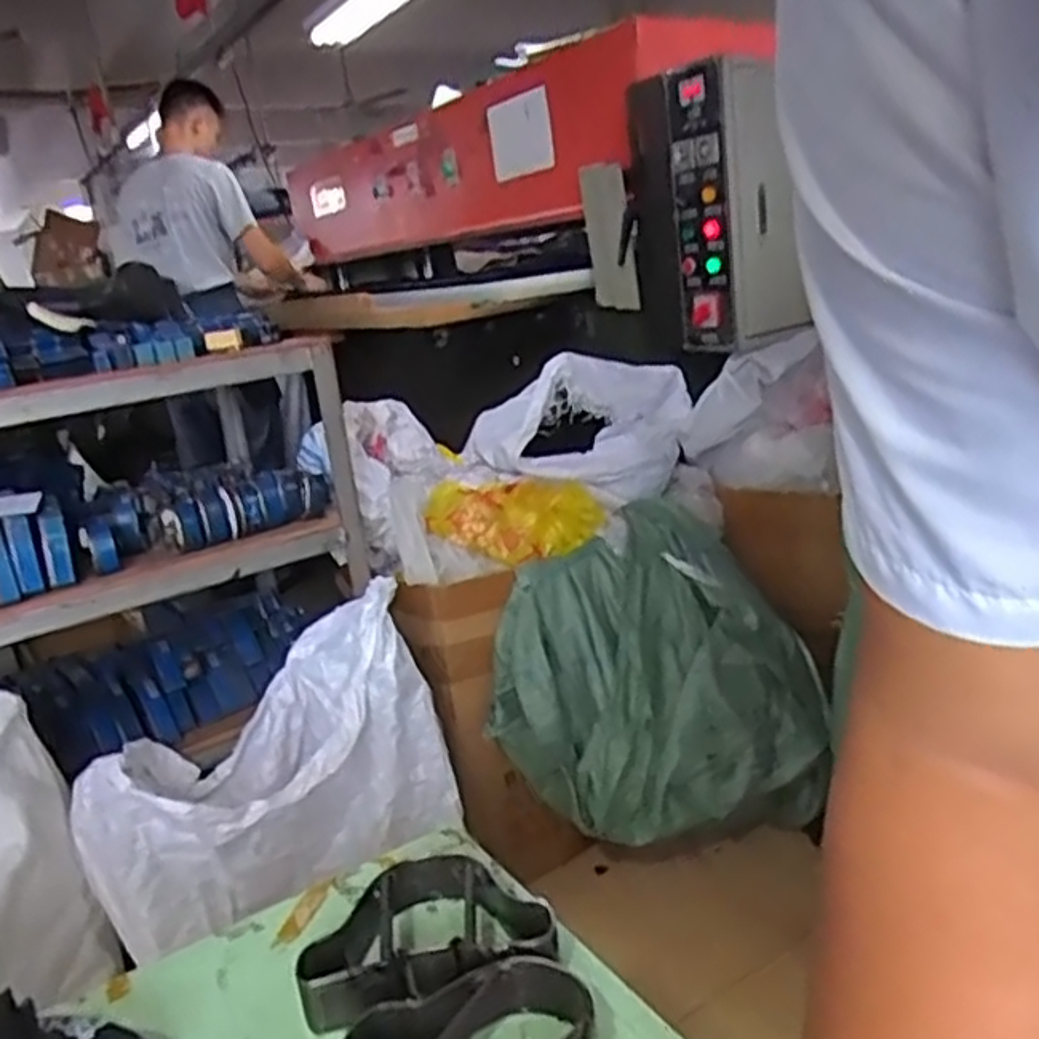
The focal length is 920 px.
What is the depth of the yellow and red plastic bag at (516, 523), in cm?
165.9
